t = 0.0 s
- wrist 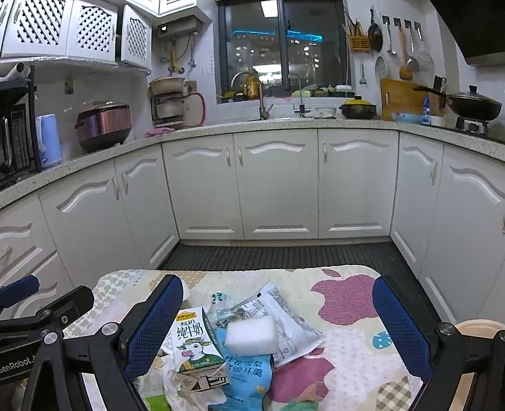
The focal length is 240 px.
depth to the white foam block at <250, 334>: 0.25 m
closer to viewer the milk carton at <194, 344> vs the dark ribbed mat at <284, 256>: the milk carton
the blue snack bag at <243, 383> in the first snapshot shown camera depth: 0.20 m
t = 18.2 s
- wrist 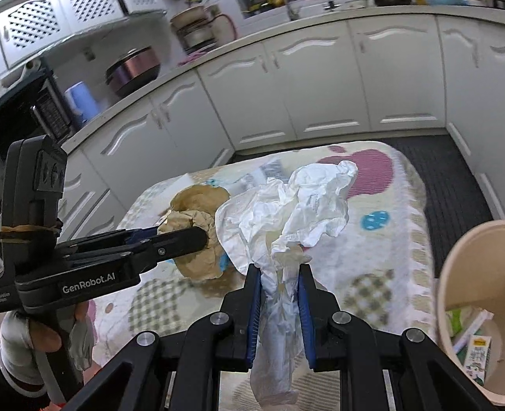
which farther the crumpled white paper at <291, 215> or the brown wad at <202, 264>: the brown wad
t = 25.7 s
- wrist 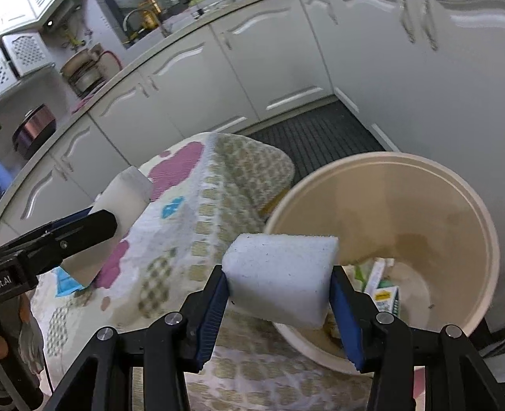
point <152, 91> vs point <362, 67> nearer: point <362, 67>
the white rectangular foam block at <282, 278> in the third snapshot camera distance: 0.10 m
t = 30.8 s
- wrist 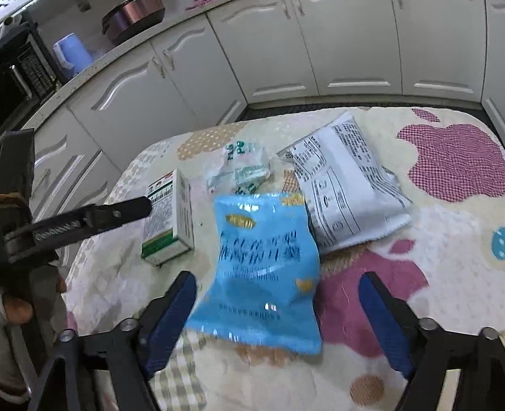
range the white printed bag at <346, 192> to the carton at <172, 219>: 0.16 m
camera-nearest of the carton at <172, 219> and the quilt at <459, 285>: the quilt
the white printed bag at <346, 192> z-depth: 0.16 m
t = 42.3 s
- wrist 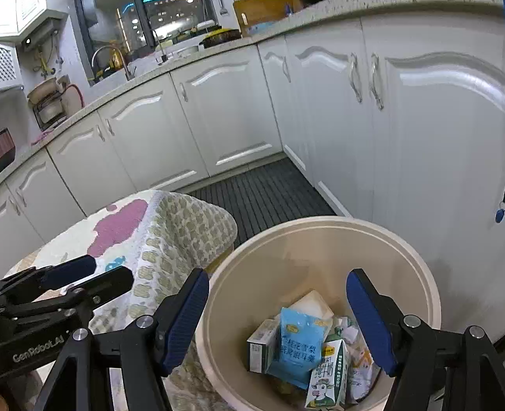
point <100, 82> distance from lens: 1.39 m
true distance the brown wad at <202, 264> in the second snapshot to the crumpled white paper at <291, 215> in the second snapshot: 0.11 m
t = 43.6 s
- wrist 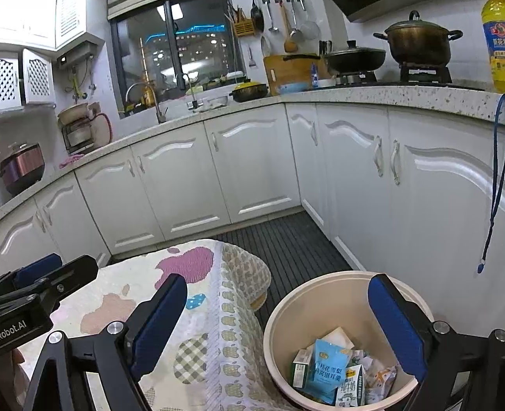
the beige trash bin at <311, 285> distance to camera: 0.41 m
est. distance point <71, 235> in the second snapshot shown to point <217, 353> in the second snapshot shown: 0.90 m
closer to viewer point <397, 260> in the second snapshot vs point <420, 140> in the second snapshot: point <397, 260> in the second snapshot
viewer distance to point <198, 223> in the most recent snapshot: 1.51 m
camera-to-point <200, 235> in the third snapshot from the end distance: 0.23 m
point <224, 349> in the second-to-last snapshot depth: 0.25 m
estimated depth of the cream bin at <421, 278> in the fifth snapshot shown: 0.21 m
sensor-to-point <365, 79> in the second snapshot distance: 1.03 m
